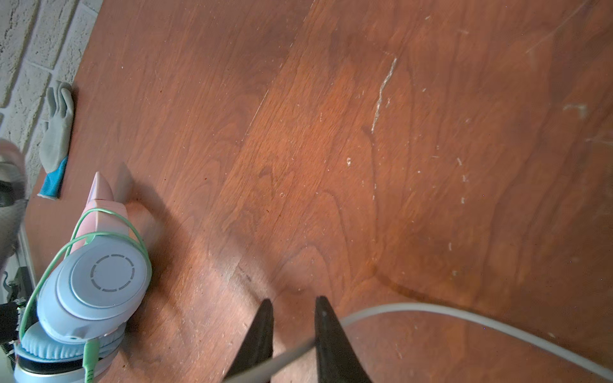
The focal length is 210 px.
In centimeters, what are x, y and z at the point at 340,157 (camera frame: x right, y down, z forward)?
(3.5, -2.1, 16.4)

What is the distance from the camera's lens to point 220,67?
0.243m

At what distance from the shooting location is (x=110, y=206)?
0.821 ft

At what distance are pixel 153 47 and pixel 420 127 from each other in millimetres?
377

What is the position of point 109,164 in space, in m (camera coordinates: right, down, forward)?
(-0.288, -0.033, 0.338)

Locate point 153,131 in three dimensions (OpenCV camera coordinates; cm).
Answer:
(-18.9, -7.0, 29.1)

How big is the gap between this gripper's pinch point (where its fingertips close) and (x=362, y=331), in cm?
7.7

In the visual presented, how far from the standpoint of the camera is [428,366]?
0.123 metres

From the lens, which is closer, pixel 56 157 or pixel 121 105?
pixel 121 105

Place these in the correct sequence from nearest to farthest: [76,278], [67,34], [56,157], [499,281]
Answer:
[499,281]
[76,278]
[56,157]
[67,34]

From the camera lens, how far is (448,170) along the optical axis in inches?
5.17

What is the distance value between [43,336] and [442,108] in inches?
14.58

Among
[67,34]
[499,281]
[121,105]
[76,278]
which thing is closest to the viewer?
[499,281]

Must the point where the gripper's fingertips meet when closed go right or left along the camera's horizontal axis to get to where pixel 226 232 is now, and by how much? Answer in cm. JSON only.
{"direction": "left", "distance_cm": 6.4}

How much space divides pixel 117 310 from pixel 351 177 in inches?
9.30

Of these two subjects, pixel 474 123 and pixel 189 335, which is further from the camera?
pixel 189 335

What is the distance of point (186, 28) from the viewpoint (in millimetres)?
285

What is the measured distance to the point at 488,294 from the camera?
4.55 inches

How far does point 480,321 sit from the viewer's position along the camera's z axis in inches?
4.56

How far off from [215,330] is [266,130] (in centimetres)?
17.9

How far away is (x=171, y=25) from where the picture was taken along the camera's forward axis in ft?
0.998

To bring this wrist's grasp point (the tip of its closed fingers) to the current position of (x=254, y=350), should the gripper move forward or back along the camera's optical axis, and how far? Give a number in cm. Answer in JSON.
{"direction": "back", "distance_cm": 3.0}

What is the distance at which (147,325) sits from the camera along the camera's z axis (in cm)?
24.5

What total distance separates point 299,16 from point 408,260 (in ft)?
0.701

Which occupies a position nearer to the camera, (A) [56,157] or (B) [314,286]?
(B) [314,286]

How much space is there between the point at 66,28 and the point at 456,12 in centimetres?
73.4

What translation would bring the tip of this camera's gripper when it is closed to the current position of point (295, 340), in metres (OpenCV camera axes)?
(0.002, 0.058, 0.068)
